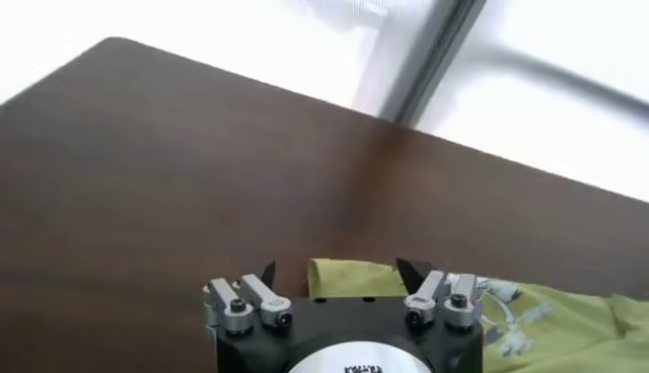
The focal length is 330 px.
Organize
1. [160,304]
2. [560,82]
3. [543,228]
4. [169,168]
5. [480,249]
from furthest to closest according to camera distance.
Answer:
[560,82] > [543,228] > [480,249] > [169,168] > [160,304]

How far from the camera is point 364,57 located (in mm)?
706

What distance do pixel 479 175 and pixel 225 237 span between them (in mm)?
444

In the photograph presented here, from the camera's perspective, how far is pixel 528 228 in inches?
20.22

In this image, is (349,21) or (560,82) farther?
(560,82)

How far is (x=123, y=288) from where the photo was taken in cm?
25.1

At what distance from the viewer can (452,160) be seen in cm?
57.4

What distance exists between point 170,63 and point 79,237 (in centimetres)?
30.3

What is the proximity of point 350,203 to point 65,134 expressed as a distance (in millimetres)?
308

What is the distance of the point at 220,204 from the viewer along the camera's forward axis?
0.339 metres

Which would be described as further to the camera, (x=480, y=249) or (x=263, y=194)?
(x=480, y=249)

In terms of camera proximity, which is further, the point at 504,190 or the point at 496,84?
the point at 496,84

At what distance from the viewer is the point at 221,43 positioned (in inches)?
26.46

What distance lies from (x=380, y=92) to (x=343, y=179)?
0.403m

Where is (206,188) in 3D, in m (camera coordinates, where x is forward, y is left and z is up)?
(0.345, 0.124, 0.000)

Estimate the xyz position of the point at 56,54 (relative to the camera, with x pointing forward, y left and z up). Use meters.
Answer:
(0.674, 0.551, 0.273)

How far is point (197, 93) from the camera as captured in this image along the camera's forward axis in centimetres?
44.9

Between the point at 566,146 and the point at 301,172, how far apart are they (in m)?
0.804

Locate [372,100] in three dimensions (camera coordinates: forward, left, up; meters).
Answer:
(0.776, -0.108, 0.202)

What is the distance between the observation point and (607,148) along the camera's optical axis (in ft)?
2.838

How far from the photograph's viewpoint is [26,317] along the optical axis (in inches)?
8.60

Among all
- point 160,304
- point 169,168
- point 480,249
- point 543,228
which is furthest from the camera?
point 543,228

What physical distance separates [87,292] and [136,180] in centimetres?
11.6
